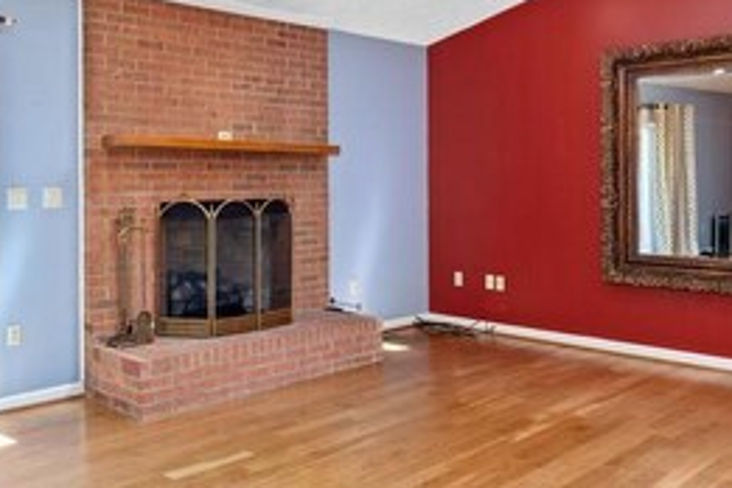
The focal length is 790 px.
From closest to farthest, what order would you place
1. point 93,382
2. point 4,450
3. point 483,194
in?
point 4,450, point 93,382, point 483,194

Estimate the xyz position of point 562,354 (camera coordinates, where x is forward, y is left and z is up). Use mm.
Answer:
(5336, -1247, -703)

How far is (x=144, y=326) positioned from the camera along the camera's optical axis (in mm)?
4257

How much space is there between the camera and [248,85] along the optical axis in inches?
196

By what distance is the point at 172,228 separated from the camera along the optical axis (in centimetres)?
450

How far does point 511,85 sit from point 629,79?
89 cm

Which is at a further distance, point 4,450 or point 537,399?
point 537,399

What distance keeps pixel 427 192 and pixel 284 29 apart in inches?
74.2

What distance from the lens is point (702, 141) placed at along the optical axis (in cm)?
497

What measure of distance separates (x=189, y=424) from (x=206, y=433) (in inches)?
6.5

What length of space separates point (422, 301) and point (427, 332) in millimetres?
416

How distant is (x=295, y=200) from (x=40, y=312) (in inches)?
74.0

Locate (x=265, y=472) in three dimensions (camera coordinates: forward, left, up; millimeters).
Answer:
(3204, 423, -908)

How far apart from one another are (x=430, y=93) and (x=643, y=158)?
5.99 ft

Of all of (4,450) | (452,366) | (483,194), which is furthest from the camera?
(483,194)

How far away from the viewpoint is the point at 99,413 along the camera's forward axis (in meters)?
3.96

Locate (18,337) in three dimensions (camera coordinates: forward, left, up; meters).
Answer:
(3.96, 1.81, -0.48)

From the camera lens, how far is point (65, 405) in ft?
13.4

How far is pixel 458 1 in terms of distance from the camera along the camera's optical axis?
5.45 meters

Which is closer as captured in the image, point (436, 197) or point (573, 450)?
point (573, 450)

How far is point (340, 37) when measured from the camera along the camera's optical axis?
18.4 feet

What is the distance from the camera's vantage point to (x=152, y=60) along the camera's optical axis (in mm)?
4443

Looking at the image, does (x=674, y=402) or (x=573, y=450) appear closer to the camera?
(x=573, y=450)
